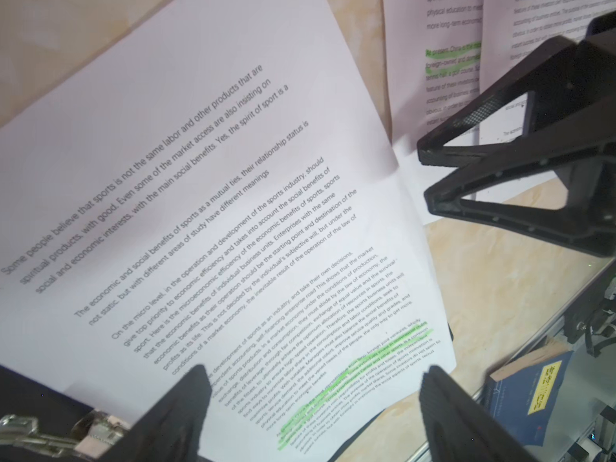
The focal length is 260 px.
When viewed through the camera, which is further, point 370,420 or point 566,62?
point 370,420

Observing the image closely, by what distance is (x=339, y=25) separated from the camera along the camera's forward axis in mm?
136

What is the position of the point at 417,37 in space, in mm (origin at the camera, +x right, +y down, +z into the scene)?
(65, -107, 154)

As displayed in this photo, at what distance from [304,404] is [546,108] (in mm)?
240

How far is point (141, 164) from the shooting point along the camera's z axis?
0.121 metres

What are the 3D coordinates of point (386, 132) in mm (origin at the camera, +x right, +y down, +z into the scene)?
(50, -58, 165)

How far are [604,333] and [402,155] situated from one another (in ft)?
1.615

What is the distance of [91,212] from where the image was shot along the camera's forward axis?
11.9cm

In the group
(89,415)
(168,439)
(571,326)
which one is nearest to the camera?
(168,439)

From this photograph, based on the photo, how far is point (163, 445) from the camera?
0.223 ft

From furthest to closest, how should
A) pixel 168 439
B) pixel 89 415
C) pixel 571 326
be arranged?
pixel 571 326 → pixel 89 415 → pixel 168 439

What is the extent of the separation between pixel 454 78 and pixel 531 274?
9.66 inches

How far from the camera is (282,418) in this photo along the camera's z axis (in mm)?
203

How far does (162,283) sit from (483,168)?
164 millimetres

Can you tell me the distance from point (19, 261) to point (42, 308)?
0.022 meters

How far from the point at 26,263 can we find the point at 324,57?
0.532 feet

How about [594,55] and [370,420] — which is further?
[370,420]

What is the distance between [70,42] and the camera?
10.2 cm

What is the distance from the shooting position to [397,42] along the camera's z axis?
0.150m

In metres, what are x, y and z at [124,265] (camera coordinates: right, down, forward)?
(-0.089, 0.016, 0.131)

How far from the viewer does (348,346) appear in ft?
0.681

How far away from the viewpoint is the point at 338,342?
20.2cm
